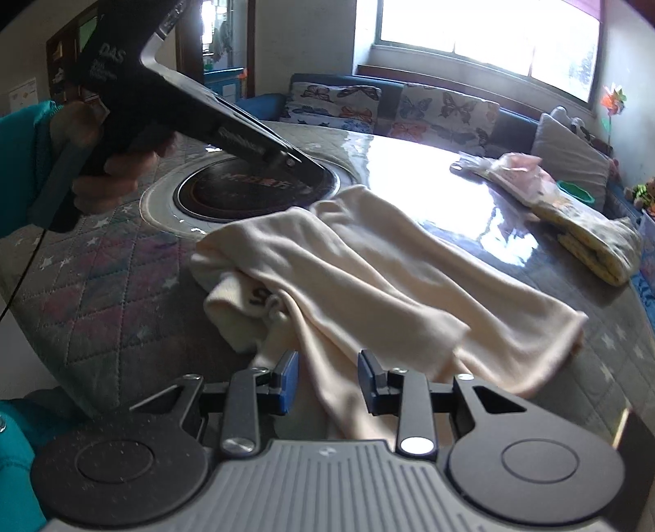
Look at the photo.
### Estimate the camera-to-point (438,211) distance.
around 37.0 cm

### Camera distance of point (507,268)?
around 29.0 cm

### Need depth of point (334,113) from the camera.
around 172.1 cm

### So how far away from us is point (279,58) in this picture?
around 180.5 cm

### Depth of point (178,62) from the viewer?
around 200.7 cm

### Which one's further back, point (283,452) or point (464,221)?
point (464,221)

